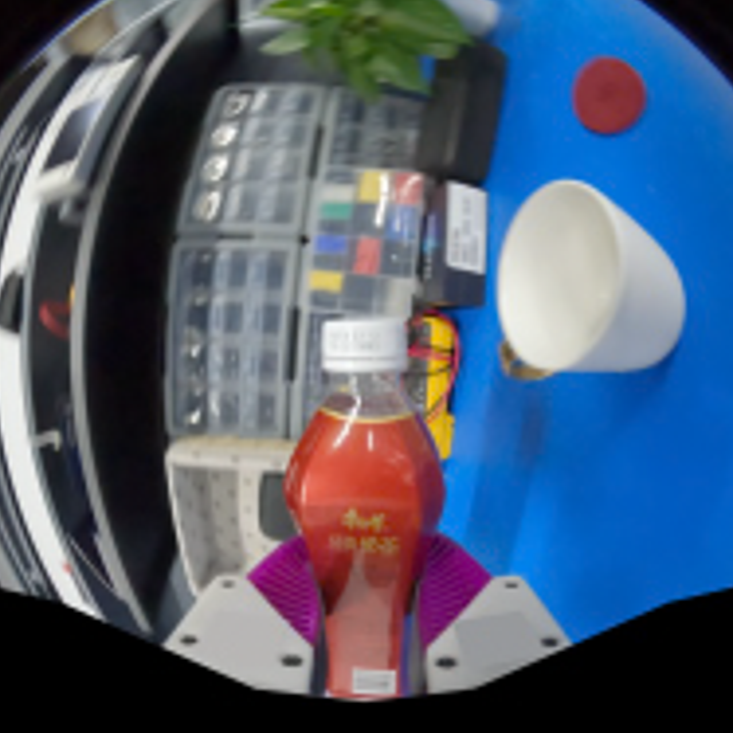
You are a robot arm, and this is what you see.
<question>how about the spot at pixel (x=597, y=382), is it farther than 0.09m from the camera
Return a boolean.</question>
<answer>true</answer>
